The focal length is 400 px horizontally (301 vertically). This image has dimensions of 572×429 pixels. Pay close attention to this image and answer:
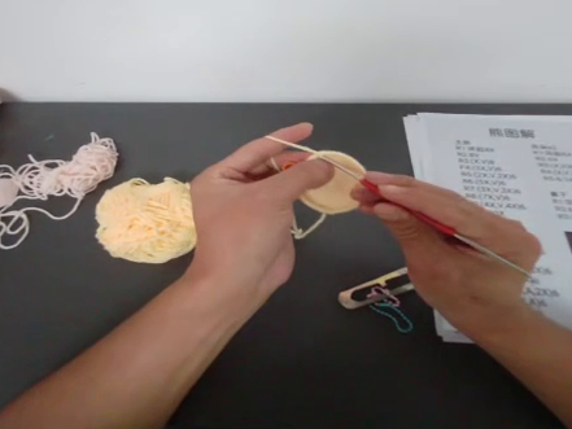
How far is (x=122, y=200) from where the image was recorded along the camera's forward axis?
0.36 metres

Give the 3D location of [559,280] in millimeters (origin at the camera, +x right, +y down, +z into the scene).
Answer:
(233, 70, 364)

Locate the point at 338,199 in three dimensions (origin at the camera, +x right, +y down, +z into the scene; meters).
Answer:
(0.036, -0.015, 0.280)

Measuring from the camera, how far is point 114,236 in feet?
1.14

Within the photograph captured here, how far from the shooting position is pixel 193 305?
24.5 centimetres

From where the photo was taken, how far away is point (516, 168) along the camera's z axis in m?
0.42

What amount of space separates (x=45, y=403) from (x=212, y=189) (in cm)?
18.4

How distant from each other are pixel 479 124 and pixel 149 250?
398 mm

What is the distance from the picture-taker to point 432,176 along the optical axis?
414 millimetres

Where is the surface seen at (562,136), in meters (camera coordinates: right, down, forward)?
(0.313, -0.116, 0.437)

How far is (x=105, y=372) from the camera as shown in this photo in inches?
9.95

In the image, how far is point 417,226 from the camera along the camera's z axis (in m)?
0.24

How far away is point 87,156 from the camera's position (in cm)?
40.6

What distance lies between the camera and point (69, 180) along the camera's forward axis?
40.2cm
